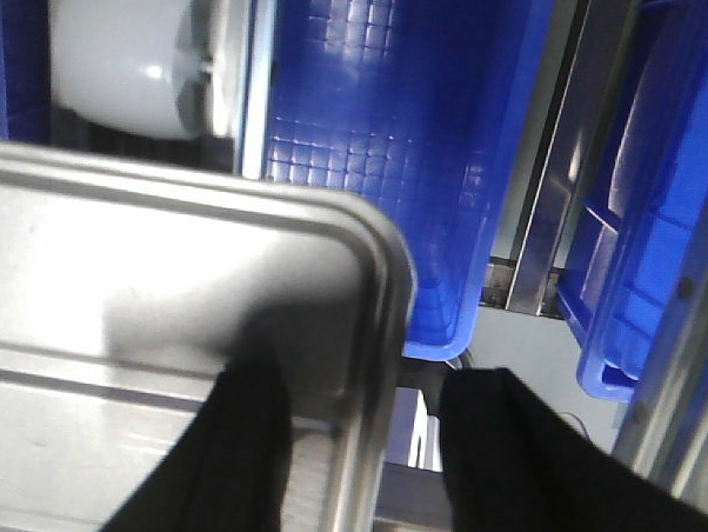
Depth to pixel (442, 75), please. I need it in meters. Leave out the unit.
0.561
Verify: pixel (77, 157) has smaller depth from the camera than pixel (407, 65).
Yes
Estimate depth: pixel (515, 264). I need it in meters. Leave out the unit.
0.661
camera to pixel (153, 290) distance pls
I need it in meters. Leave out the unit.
0.119
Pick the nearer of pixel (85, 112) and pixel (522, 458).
pixel (522, 458)
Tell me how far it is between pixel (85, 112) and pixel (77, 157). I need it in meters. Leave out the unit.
0.078
